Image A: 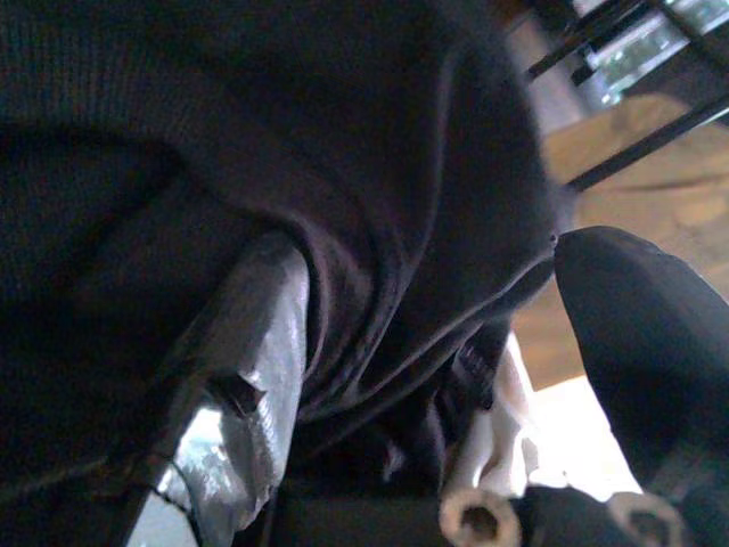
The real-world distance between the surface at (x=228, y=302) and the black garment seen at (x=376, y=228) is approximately four centimetres.
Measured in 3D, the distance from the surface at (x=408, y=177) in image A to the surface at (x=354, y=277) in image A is three centimetres.
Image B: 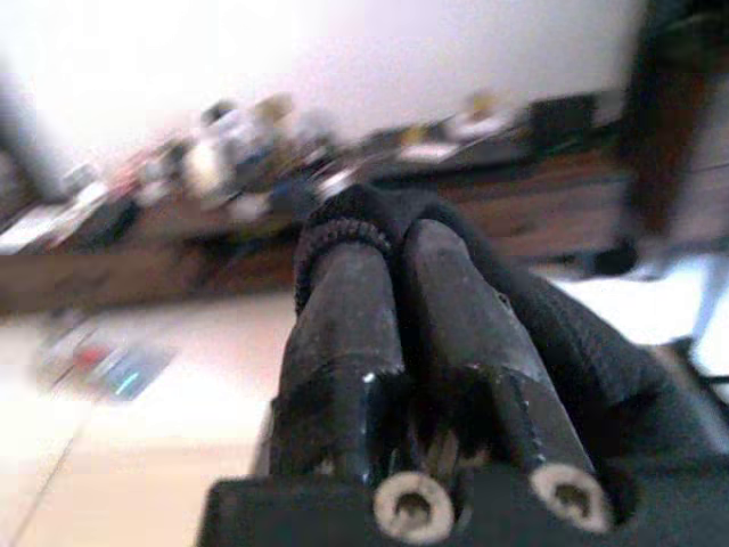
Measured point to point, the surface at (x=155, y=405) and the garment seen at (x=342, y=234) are one hundred twenty-one centimetres apart.
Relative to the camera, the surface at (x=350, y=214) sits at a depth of nine centimetres.
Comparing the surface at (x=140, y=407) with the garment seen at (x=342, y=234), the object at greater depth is the surface at (x=140, y=407).
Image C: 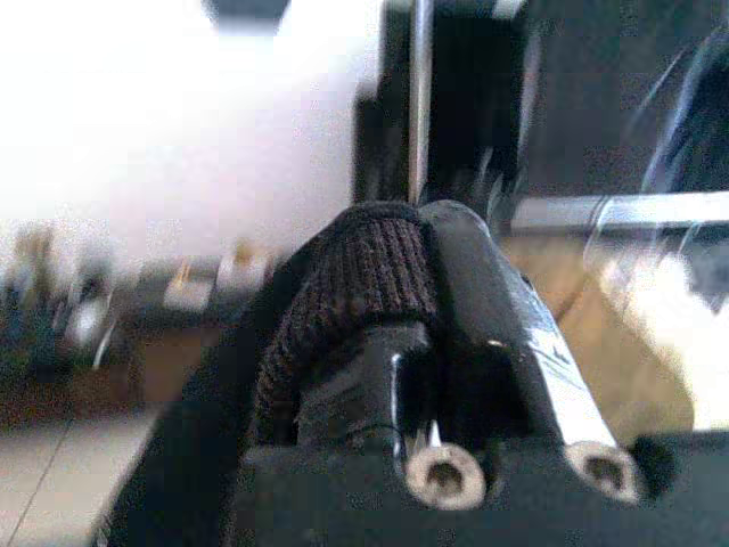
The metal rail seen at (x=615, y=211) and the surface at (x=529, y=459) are ninety-two centimetres apart.
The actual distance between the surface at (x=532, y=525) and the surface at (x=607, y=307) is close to sixty-six centimetres.
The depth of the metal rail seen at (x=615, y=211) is eighty-five centimetres.
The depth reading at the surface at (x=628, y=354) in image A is eight centimetres.
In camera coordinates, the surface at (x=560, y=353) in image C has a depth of seven centimetres.
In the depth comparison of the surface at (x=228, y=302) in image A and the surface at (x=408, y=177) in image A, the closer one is the surface at (x=228, y=302) in image A.
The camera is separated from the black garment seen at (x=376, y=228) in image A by ten centimetres.
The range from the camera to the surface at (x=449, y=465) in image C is six centimetres.
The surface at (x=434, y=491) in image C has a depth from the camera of six centimetres.
